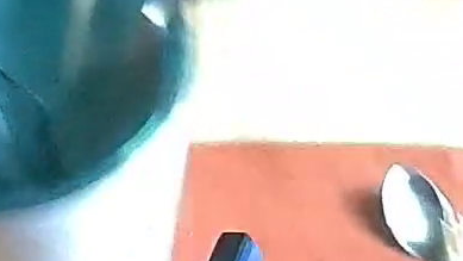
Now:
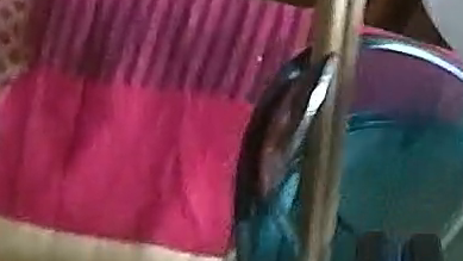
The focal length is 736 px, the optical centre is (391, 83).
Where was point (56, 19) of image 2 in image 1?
out of view
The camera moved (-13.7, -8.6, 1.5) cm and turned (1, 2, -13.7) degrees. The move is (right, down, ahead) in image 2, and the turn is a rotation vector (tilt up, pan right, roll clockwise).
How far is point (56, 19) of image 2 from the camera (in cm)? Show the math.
In image 1: out of view, so can't triangulate
Depth by eye ≈ 30.2 cm
